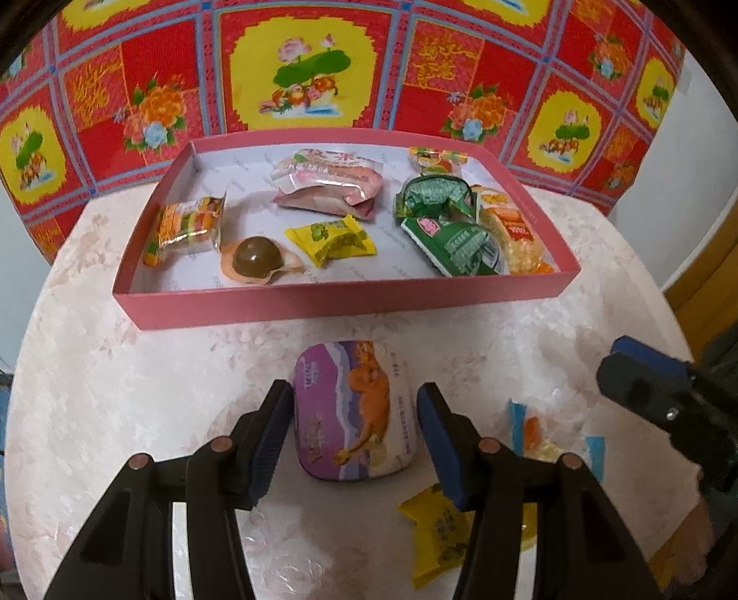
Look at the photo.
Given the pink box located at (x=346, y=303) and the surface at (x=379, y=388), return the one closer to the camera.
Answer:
Weighing the pink box located at (x=346, y=303) against the surface at (x=379, y=388) for camera distance, the nearer is the surface at (x=379, y=388).
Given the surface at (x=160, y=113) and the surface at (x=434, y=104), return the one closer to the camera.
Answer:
Weighing the surface at (x=160, y=113) against the surface at (x=434, y=104) for camera distance, the nearer is the surface at (x=160, y=113).
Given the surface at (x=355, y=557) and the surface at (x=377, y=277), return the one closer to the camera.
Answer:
Weighing the surface at (x=355, y=557) against the surface at (x=377, y=277) for camera distance, the nearer is the surface at (x=355, y=557).
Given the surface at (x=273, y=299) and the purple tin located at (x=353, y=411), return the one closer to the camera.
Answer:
Weighing the surface at (x=273, y=299) against the purple tin located at (x=353, y=411) for camera distance, the nearer is the purple tin located at (x=353, y=411).
